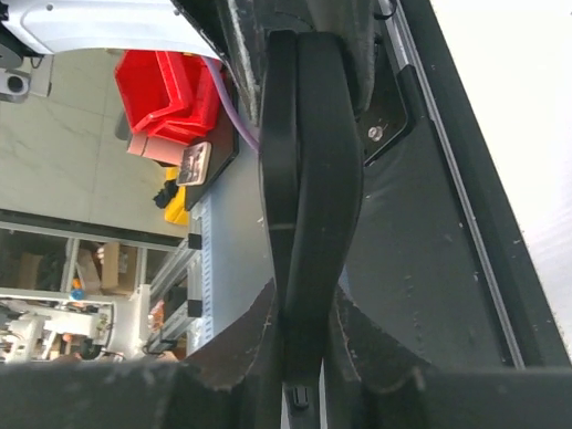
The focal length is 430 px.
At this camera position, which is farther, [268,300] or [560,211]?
[560,211]

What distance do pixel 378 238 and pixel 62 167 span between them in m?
2.660

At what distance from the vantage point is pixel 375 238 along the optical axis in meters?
0.373

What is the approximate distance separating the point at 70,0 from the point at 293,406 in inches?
14.61

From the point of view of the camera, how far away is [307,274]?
9.4cm

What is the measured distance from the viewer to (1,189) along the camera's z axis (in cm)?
239.9

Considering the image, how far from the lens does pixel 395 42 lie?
40.2cm

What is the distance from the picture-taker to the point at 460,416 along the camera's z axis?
3.0 centimetres

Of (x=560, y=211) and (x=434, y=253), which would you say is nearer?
(x=560, y=211)

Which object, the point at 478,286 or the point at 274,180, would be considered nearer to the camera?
the point at 274,180

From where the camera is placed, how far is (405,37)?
39.6 centimetres

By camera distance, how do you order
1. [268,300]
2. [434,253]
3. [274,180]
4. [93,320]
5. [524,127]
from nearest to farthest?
1. [274,180]
2. [268,300]
3. [524,127]
4. [434,253]
5. [93,320]

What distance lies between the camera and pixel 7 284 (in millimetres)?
2330

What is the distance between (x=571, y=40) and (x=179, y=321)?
0.663 meters

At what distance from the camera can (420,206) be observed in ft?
1.102

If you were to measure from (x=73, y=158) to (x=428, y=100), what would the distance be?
106.46 inches

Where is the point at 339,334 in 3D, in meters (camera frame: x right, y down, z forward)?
(0.011, 0.026, 0.091)

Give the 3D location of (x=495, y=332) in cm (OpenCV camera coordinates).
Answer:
(13.2, 7.4, 26.1)

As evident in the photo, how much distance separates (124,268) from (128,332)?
1.801m

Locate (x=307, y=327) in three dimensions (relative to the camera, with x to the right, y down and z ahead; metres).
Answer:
(0.005, 0.028, 0.106)

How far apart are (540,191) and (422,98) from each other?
141 millimetres

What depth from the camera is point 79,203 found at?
101.87 inches

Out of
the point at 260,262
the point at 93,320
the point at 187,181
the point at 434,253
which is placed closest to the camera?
the point at 434,253
